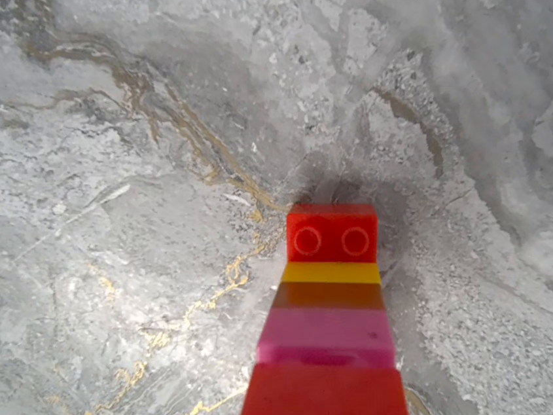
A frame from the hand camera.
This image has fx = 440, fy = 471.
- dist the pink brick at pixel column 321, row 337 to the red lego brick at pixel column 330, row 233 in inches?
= 1.8
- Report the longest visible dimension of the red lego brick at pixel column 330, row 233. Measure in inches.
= 1.2
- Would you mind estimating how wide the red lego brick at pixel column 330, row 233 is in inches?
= 0.7
